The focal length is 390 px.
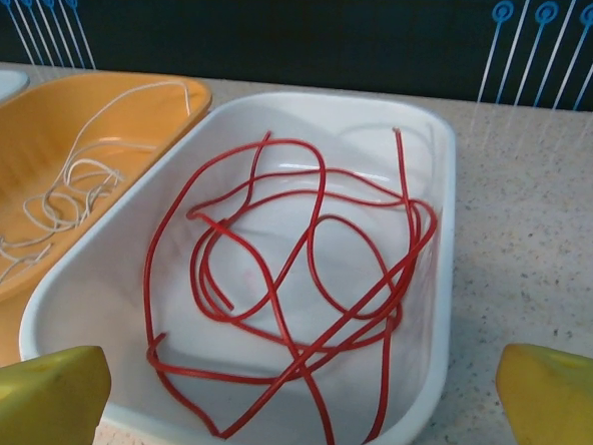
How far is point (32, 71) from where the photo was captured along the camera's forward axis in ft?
1.782

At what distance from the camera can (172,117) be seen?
1.113 ft

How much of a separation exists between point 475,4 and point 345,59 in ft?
0.445

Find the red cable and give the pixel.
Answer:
(305, 350)

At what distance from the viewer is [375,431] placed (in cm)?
16.8

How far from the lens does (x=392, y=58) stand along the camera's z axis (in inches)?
16.48

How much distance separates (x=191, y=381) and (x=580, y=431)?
163 mm

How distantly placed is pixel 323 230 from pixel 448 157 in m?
0.094

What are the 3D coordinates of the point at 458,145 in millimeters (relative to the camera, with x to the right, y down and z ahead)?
(144, -68, 348)

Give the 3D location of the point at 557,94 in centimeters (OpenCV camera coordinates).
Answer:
(26.3, -12.9, 39.2)

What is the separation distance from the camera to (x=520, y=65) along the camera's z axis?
38.6 centimetres

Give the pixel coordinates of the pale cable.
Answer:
[69,187]

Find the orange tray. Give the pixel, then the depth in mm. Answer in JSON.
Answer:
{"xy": [34, 127], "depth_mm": 321}

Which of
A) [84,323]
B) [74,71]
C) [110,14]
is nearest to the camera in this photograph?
[84,323]

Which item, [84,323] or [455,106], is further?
[455,106]

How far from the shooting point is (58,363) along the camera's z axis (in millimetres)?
81

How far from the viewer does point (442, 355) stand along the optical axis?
129 mm

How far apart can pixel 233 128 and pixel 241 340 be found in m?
0.155

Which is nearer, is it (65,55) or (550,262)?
(550,262)

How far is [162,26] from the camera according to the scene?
18.59 inches
